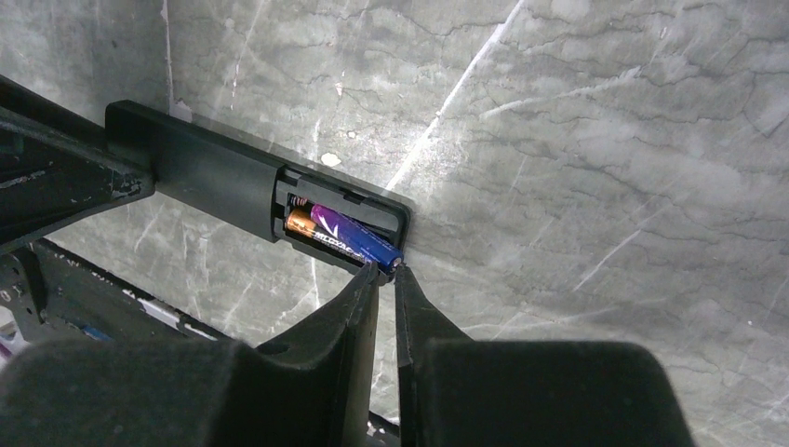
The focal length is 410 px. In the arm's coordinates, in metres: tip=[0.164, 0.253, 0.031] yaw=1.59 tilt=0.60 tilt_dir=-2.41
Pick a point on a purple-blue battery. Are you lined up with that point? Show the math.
Purple-blue battery: pixel (341, 225)
Spot straight below the gripper: (409, 247)
Offset right in the picture ≈ -0.023 m
Offset up in the picture ≈ 0.011 m
Picture right, in the arm's axes = (cos(yaw), sin(yaw)) = (cos(1.59), sin(1.59)) = (-0.019, 1.000)
Picture up, in the arm's axes = (-sin(yaw), cos(yaw)) = (-1.000, -0.019)
Move = offset right × picture right + offset up × picture up = -0.023 × (-0.019, 1.000) + 0.011 × (-1.000, -0.019) = (-0.011, -0.023) m
New position = tip + move = (0.164, 0.253) + (-0.011, -0.023) = (0.153, 0.230) m
Length of the move = √((-0.011)² + (-0.023)²) = 0.025 m
Lined up (within 0.02 m)? 0.025 ≥ 0.02, so no
